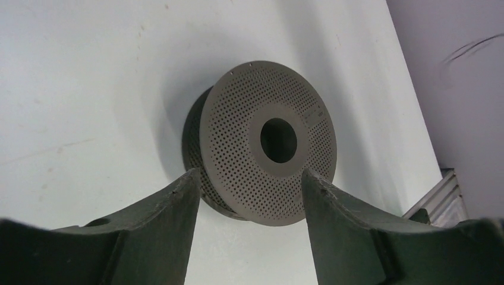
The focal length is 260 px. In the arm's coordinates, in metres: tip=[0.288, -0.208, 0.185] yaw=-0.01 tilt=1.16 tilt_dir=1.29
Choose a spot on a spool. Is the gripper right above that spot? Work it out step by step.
Spool: at (267, 142)
Spot straight below the gripper: (174, 187)
Gap right in the image ≈ 0.109 m
Gap up in the image ≈ 0.059 m
Image right, in the arm's axes = (cos(yaw), sin(yaw)) = (cos(-0.01), sin(-0.01)) = (1.000, -0.010)
Image up, in the arm's axes = (-sin(yaw), cos(yaw)) = (0.010, 1.000)
Move = gap right × image right + gap up × image up = 0.109 × (1.000, -0.010) + 0.059 × (0.010, 1.000) = (0.110, 0.058) m
Target = tip + move = (0.288, -0.208) + (0.110, 0.058) = (0.398, -0.150) m
Length of the move = √(0.110² + 0.058²) = 0.124 m
Lined up (within 0.02 m)? 0.124 ≥ 0.02, so no
